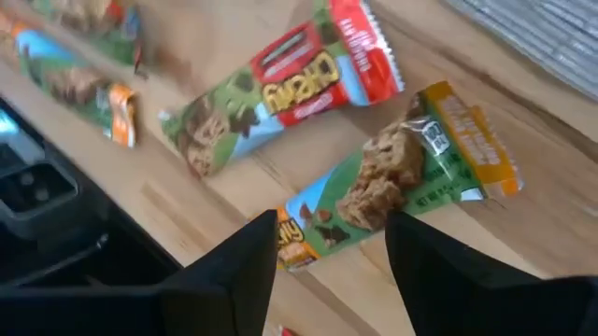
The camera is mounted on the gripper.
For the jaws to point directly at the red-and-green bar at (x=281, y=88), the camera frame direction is up.
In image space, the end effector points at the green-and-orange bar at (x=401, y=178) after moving up.
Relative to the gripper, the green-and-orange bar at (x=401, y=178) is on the right.
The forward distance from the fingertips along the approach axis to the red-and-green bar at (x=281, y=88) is 2 cm.
